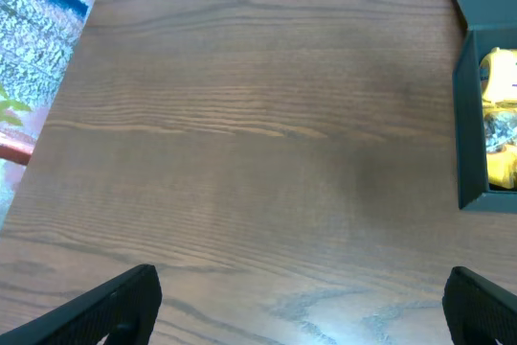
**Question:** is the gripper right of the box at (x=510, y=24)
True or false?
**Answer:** False.

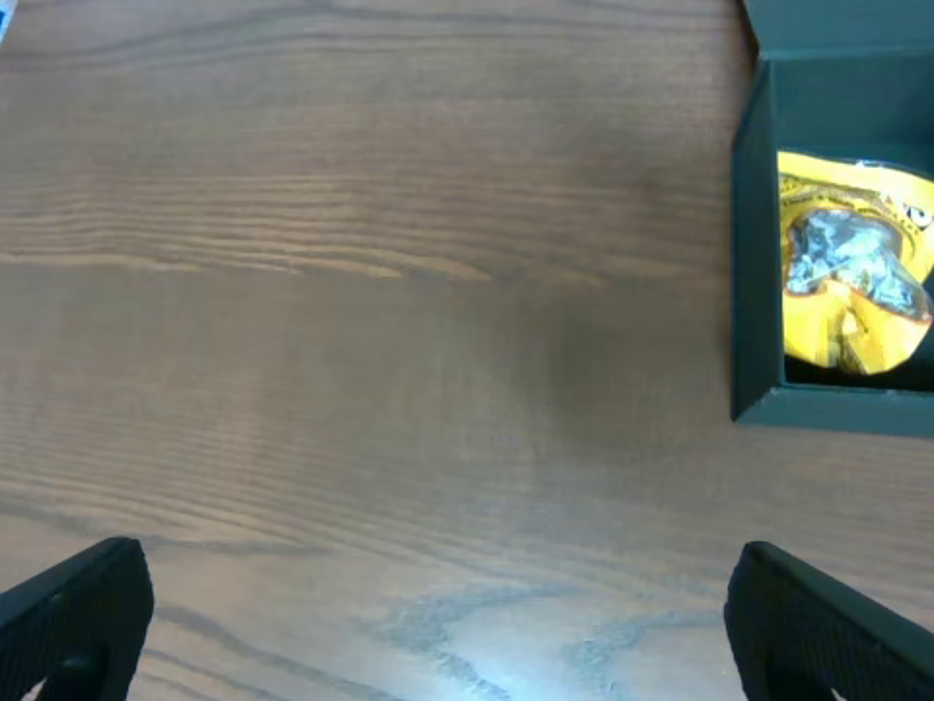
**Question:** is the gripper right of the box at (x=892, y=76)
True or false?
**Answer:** False.

